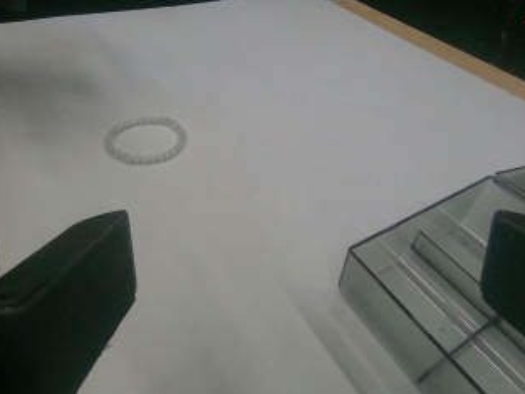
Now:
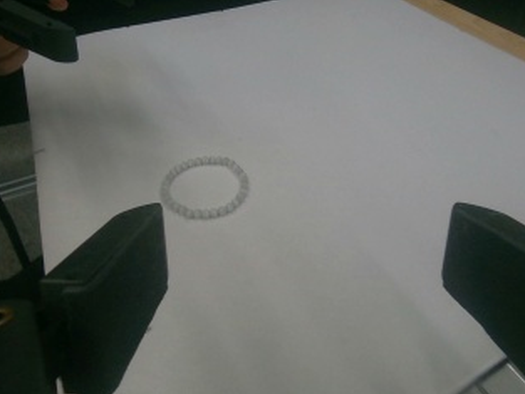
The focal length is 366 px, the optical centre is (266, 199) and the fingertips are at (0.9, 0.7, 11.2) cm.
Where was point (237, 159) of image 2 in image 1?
[177, 119]
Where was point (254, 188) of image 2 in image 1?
[191, 142]
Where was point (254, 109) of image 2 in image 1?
[196, 83]
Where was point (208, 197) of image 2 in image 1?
[148, 147]
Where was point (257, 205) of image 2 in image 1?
[193, 155]
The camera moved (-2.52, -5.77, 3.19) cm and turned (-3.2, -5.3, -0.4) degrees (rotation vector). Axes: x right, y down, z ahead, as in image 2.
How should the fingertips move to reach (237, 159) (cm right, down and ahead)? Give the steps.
In image 1: (177, 119)
Lens distortion: small
Without the rotation = (177, 119) rotated by (3.2, 5.3, 0.4) degrees = (212, 98)
Parallax in y = 98 − 159 = -61 px
Pixels from centre = 98 − 199 = -101 px
Depth = (focal length × move down − pixels from centre × move ahead) / parallax = (366 × (-5.77) − (-101) × 3.19) / (-61) = (-2111.82 − (-322.19)) / (-61) = -1789.63 / (-61) = 29.3 cm
Right of the camera = (x − centre x) × depth / focal length = (237 − 266) × 29.3 / 366 = -2.3 cm
Down from the camera = (y − centre y) × depth / focal length = (159 − 199) × 29.3 / 366 = -3.2 cm
Offset = (right, down, depth) − fingertips = (-2.3, -3.2, 29.3) − (0.9, 0.7, 11.2) = (-3.2, -3.9, 18.1) cm
Would closing now pinch that exact spot? no
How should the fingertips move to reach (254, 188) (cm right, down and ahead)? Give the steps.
In image 1: (191, 142)
Lens distortion: small
Without the rotation = (191, 142) rotated by (3.2, 5.3, 0.4) degrees = (226, 121)
Parallax in y = 121 − 188 = -67 px
Pixels from centre = 121 − 199 = -78 px
Depth = (focal length × move down − pixels from centre × move ahead) / parallax = (366 × (-5.77) − (-78) × 3.19) / (-67) = (-2111.82 − (-248.82)) / (-67) = -1863 / (-67) = 27.8 cm
Right of the camera = (x − centre x) × depth / focal length = (254 − 266) × 27.8 / 366 = -0.9 cm
Down from the camera = (y − centre y) × depth / focal length = (188 − 199) × 27.8 / 366 = -0.8 cm
Offset = (right, down, depth) − fingertips = (-0.9, -0.8, 27.8) − (0.9, 0.7, 11.2) = (-1.8, -1.5, 16.6) cm
Would closing now pinch that exact spot? no
